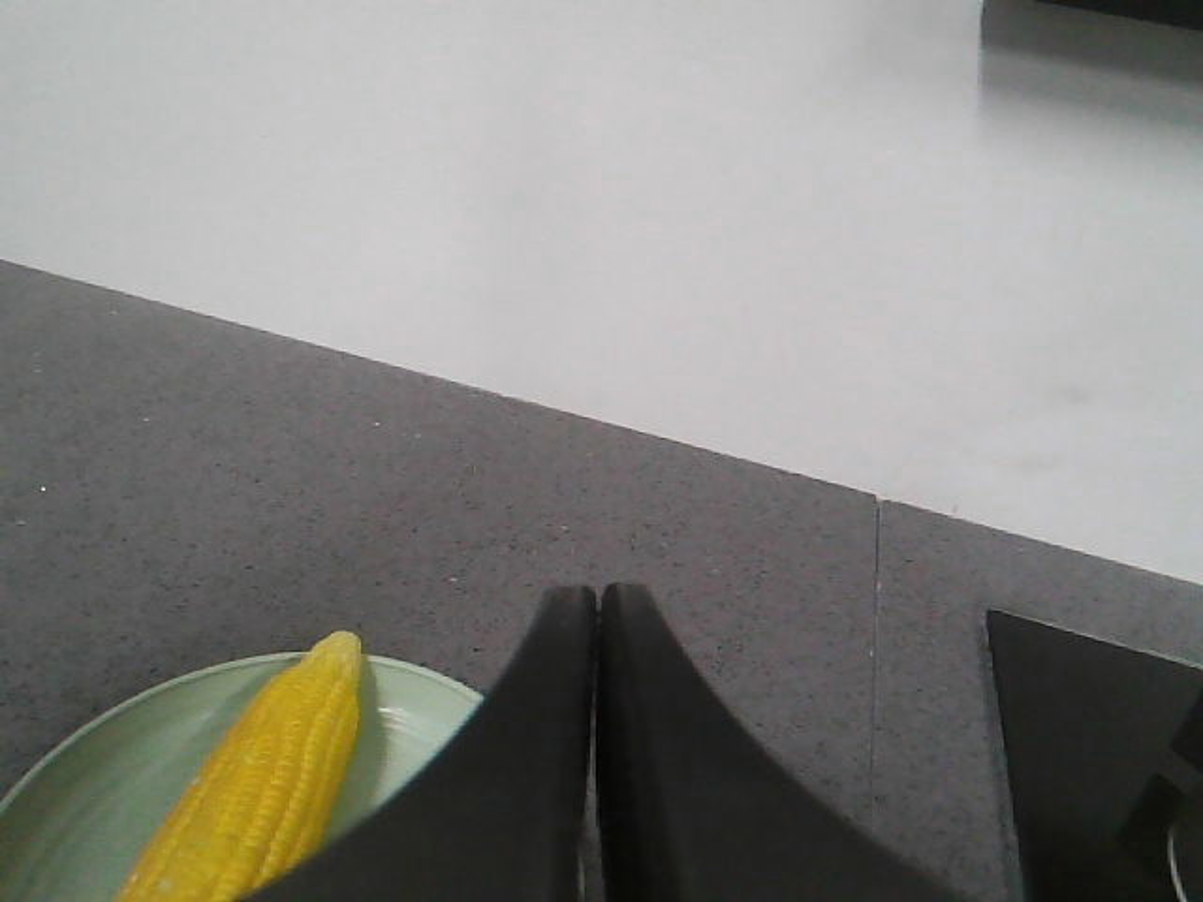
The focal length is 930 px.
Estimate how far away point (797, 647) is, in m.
0.463
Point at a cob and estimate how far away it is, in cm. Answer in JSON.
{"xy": [252, 812], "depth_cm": 29.1}
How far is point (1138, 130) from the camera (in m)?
0.498
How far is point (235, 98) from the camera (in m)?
0.655
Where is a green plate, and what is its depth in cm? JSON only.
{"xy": [81, 816], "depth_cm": 31.3}
